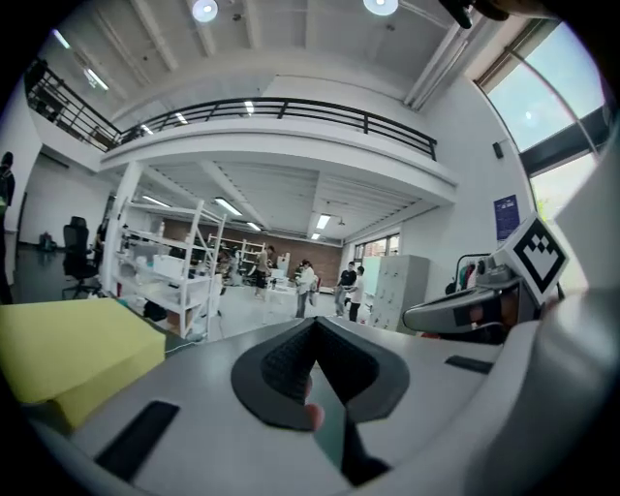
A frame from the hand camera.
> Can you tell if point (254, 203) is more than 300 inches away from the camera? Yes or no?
no
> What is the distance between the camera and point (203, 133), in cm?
approx. 147.2 centimeters
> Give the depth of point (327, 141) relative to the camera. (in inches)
approx. 62.3 inches
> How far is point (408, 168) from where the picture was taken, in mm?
approx. 1619 millimeters
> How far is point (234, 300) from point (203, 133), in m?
approx. 4.088 meters
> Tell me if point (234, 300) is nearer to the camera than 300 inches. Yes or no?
yes
